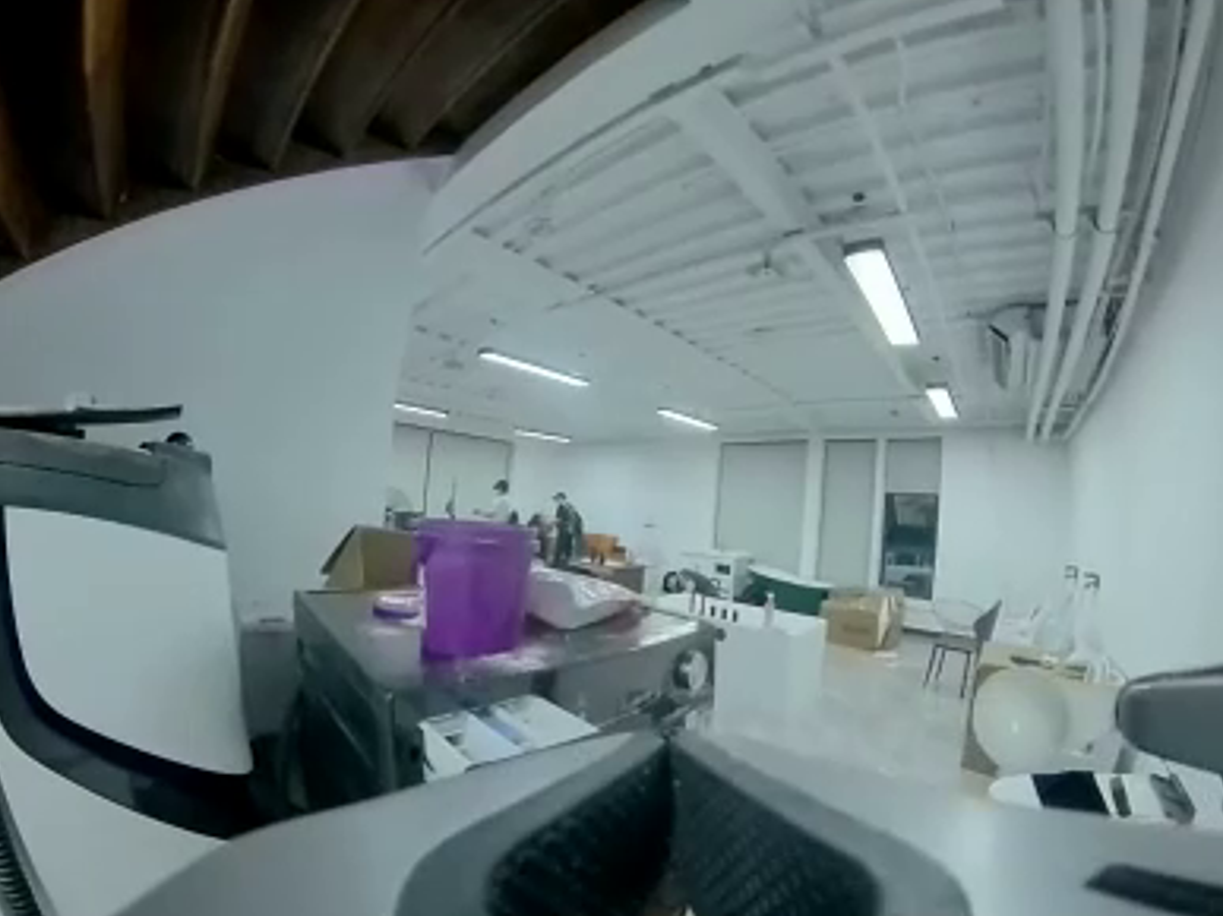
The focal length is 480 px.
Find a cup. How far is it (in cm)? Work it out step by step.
Location: (475, 589)
Opposite edges: (421, 590), (529, 590)
Span in the image = 529 − 421 = 108 px
Physical span ≈ 13.6 cm
Depth = focal length × physical span / span in the image = 480 × 13.6 / 108 = 60.4 cm
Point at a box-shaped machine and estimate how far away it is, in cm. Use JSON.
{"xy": [583, 690], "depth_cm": 58.7}
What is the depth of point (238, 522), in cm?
130.9
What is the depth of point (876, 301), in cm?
221.3
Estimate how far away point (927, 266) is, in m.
2.013
